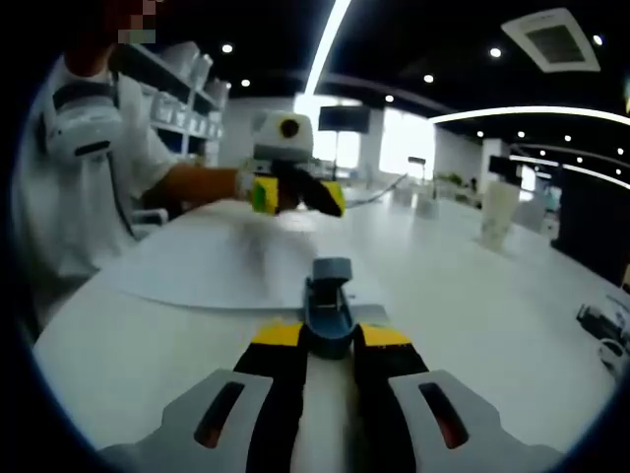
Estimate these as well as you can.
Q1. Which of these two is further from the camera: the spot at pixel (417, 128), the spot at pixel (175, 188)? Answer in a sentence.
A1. I think the spot at pixel (417, 128).

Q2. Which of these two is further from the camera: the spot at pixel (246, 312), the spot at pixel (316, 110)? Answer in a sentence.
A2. I think the spot at pixel (316, 110).

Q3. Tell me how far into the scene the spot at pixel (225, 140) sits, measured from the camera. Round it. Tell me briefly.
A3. Maybe 413 centimetres.

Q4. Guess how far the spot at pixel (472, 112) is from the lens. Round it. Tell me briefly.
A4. Maybe 352 centimetres.

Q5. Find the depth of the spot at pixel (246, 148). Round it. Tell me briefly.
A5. Roughly 426 centimetres from the viewpoint.

